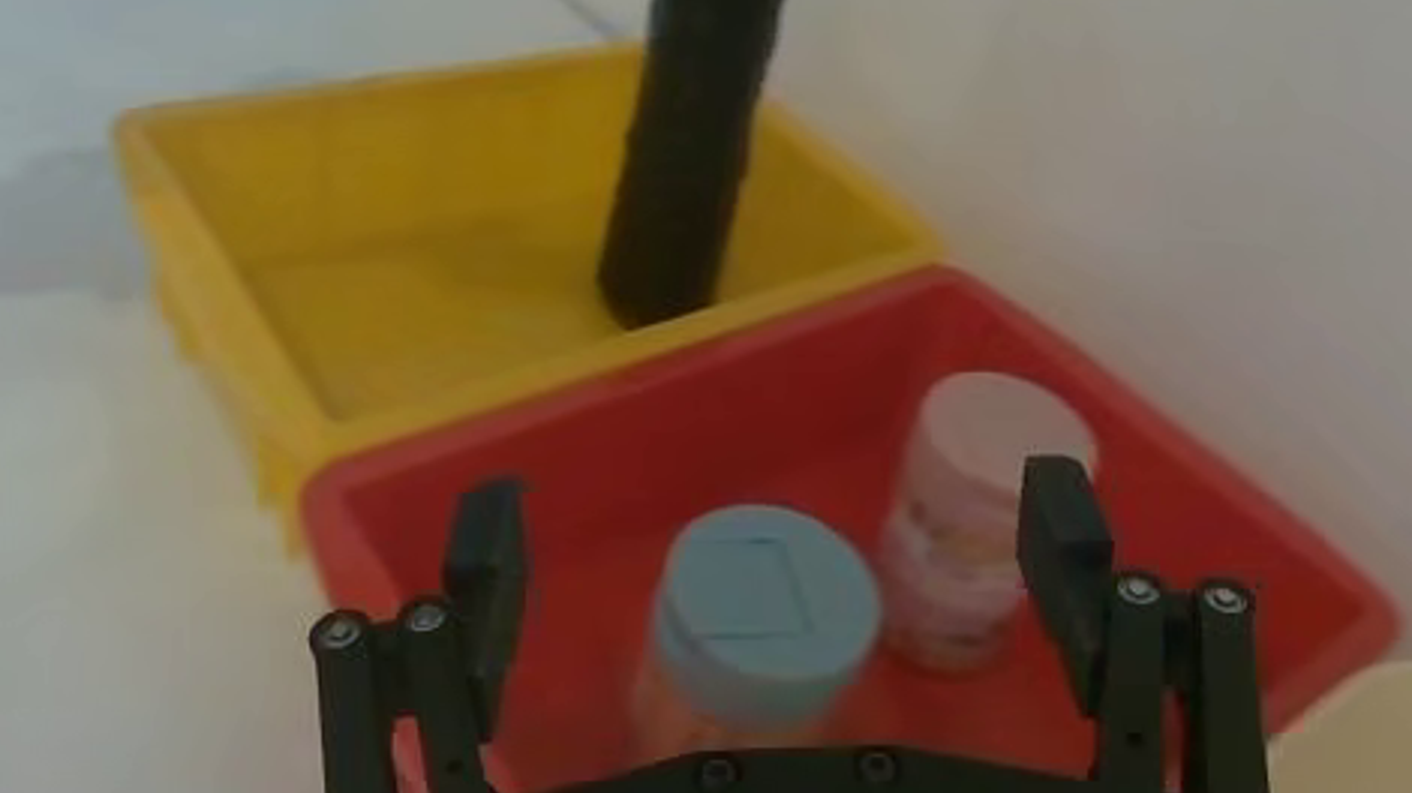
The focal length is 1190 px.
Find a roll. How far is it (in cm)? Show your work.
Location: (692, 106)
Edges: (639, 100), (751, 122)
Span in pixels = √((751 − 639)² + (122 − 100)²) = 114 px
Actual span ≈ 3.9 cm
Distance from the camera = focal length × actual span / span in pixels = 1190 × 3.9 / 114 = 40.7 cm
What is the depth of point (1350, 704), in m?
0.282
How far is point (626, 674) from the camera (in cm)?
33.3
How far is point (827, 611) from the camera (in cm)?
26.2
